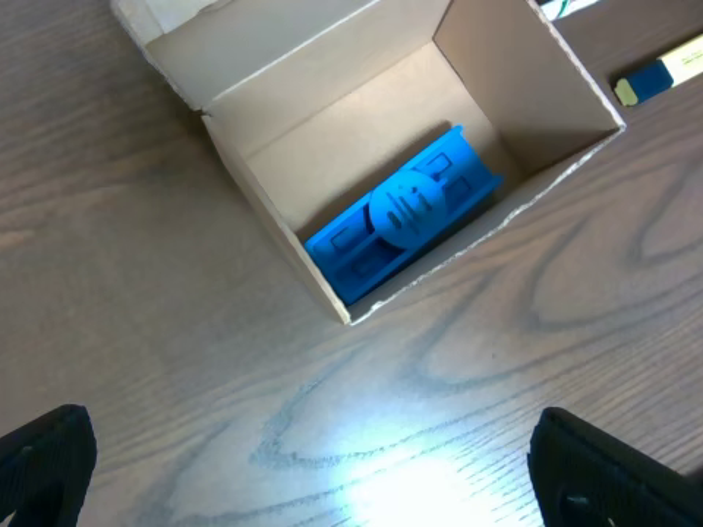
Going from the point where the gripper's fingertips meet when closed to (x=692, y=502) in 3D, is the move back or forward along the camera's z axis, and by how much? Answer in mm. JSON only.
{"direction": "back", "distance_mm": 31}

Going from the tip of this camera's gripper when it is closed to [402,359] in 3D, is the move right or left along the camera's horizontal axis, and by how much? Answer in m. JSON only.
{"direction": "right", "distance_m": 0.045}

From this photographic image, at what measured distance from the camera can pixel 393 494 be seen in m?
0.34

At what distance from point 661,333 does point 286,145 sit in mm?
312

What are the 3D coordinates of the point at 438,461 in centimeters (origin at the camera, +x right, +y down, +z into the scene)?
(6.1, 14.1, 34.2)

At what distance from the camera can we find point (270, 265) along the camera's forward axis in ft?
1.11

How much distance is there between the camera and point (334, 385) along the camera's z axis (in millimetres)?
337

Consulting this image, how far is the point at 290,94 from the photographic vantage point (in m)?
0.31

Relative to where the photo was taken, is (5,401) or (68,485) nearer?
(68,485)

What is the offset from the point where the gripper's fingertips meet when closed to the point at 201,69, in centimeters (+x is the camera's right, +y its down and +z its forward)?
(-7.0, -13.7, 15.2)

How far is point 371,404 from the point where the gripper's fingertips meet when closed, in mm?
255

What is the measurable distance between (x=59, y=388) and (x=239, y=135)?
0.704 ft

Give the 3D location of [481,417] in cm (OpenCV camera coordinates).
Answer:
(9.2, 11.1, 34.9)

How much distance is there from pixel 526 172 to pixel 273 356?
0.767 feet

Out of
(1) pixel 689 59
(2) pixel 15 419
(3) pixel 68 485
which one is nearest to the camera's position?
(3) pixel 68 485

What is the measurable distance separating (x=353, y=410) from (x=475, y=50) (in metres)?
0.27

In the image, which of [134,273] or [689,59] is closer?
[134,273]

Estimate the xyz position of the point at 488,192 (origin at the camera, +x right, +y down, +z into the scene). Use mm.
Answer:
(97, -51, 352)

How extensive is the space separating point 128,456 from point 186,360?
0.08 metres

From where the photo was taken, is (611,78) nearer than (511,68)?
No

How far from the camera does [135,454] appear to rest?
31.4 cm

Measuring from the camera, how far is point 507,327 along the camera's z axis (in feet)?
1.18

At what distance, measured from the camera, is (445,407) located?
34.7 centimetres

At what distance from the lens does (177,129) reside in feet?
1.12

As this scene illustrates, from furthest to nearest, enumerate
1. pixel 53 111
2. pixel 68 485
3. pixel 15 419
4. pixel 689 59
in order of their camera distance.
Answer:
pixel 689 59, pixel 53 111, pixel 15 419, pixel 68 485

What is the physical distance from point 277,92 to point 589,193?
9.74 inches

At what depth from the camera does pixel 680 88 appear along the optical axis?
396 millimetres
